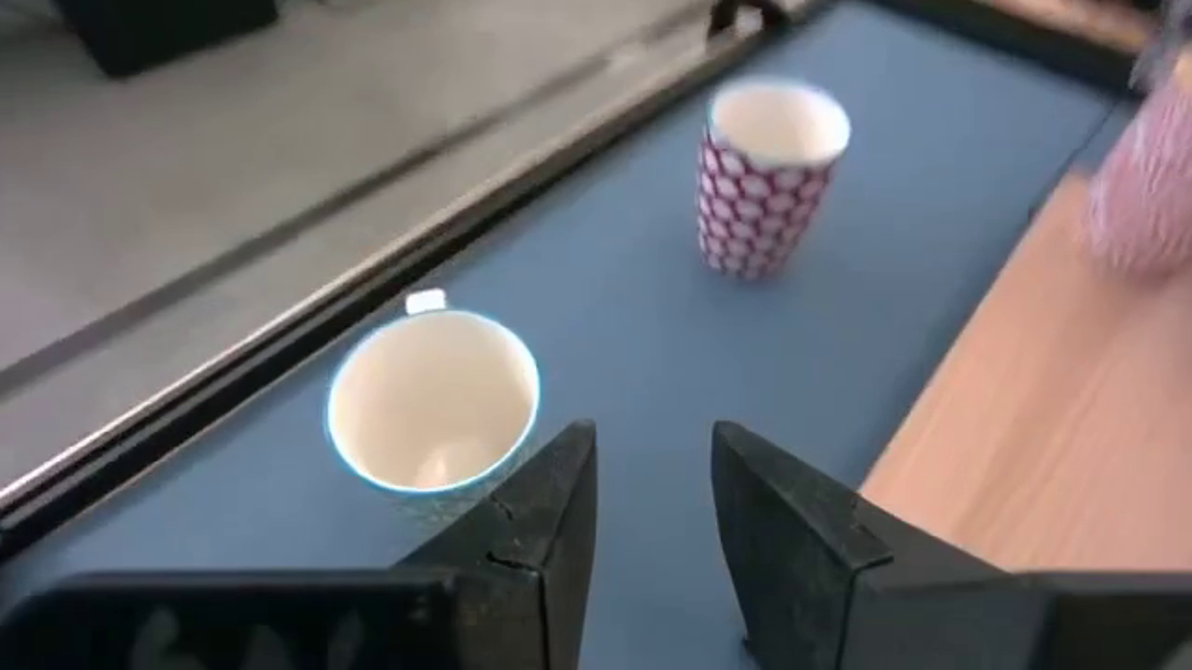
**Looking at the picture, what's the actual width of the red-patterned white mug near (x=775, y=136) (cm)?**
7 centimeters.

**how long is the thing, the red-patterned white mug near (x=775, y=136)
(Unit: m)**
0.12 meters.

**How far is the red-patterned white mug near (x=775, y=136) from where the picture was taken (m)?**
0.34 meters.

